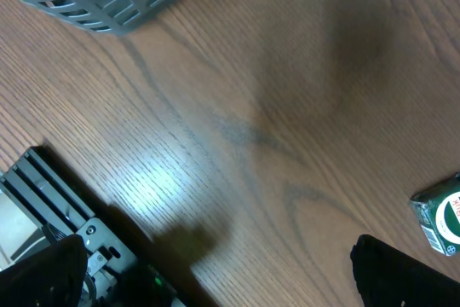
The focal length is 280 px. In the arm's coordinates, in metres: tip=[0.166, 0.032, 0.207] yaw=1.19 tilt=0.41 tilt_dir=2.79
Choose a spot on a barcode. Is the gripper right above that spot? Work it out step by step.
Barcode: pixel (429, 233)
Where the gripper would land: (218, 173)
Offset right in the image ≈ 0.230 m
Offset up in the image ≈ -0.060 m
Image right, in the arm's axes = (cos(yaw), sin(yaw)) = (cos(1.19), sin(1.19)) = (0.372, 0.928)
Image up, in the arm's axes = (-sin(yaw), cos(yaw)) = (-0.928, 0.372)
Move = offset right × image right + offset up × image up = 0.230 × (0.372, 0.928) + (-0.060) × (-0.928, 0.372) = (0.141, 0.191) m
New position = tip + move = (0.166, 0.032) + (0.141, 0.191) = (0.307, 0.223) m
Length of the move = √(0.141² + 0.191²) = 0.237 m
Lined up (within 0.02 m)? 0.237 ≥ 0.02, so no
